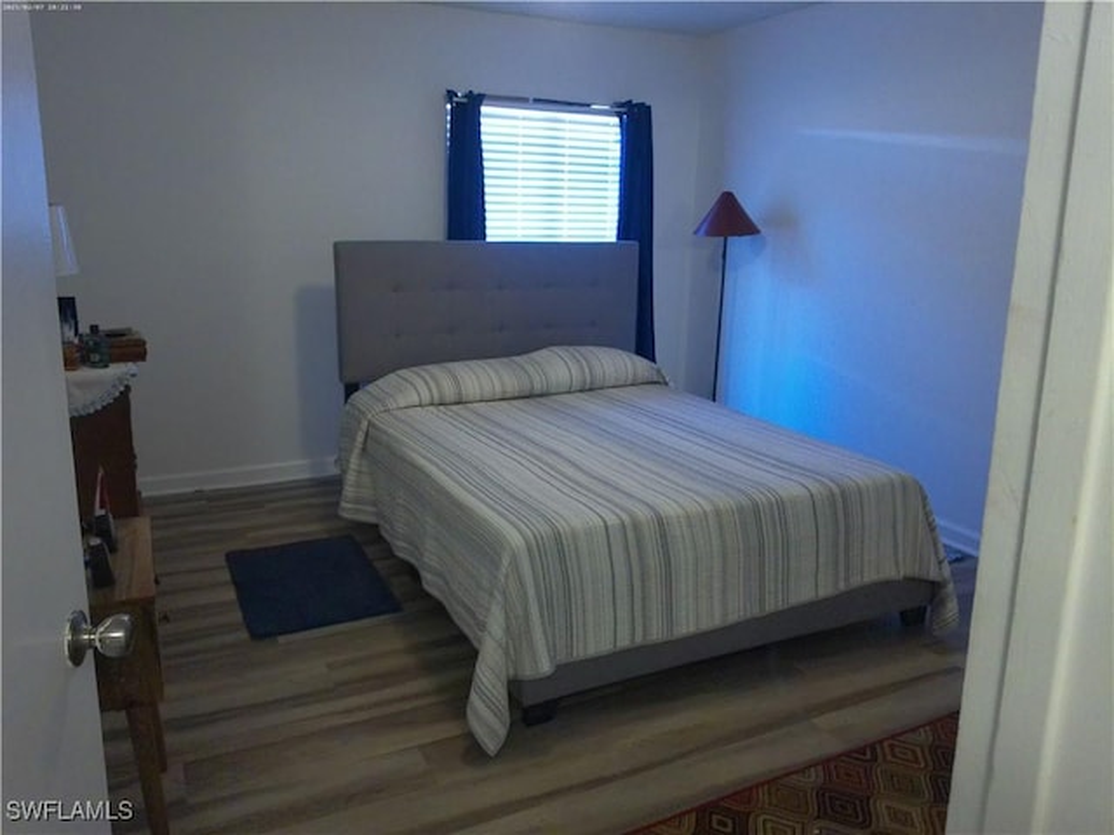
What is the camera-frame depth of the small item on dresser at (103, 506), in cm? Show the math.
Opposite edges: (97, 469), (113, 553)
True span parallel to the image plane ≈ 19.6 cm
Span in pixels = sqrt((113 - 97)^2 + (553 - 469)^2) = 86 px
Focal length ≈ 820 px
Depth = focal length * true span / span in pixels = 820 * 19.6 / 86 = 186.9 cm
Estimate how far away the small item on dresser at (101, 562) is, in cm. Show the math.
Opposite edges: (93, 535), (104, 588)
True span parallel to the image plane ≈ 11.4 cm
Span in pixels = sqrt((104 - 93)^2 + (588 - 535)^2) = 54 px
Depth = focal length * true span / span in pixels = 820 * 11.4 / 54 = 173.1 cm
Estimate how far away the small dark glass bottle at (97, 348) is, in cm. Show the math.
Opposite edges: (92, 324), (98, 368)
True span parallel to the image plane ≈ 15.9 cm
Span in pixels = sqrt((98 - 92)^2 + (368 - 324)^2) = 44 px
Depth = focal length * true span / span in pixels = 820 * 15.9 / 44 = 296.3 cm
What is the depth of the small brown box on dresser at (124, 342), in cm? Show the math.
Opposite edges: (106, 343), (147, 344)
True span parallel to the image plane ≈ 15.0 cm
Span in pixels = sqrt((147 - 106)^2 + (344 - 343)^2) = 41 px
Depth = focal length * true span / span in pixels = 820 * 15.0 / 41 = 300.0 cm
